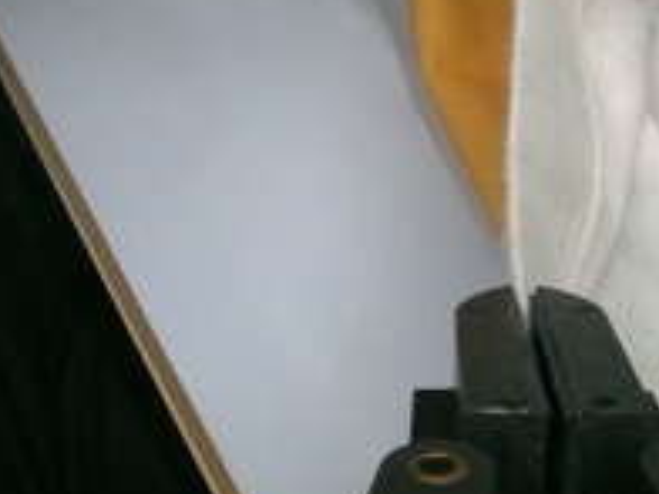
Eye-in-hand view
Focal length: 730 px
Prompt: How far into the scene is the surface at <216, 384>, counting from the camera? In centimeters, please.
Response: 17.8cm

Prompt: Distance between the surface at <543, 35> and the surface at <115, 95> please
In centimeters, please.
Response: 12.5cm

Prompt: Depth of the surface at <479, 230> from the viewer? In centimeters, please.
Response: 19.2cm

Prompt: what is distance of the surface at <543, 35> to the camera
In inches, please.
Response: 6.2in

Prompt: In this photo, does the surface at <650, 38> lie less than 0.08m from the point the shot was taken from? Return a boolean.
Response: false

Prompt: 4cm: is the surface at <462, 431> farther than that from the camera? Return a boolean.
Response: true

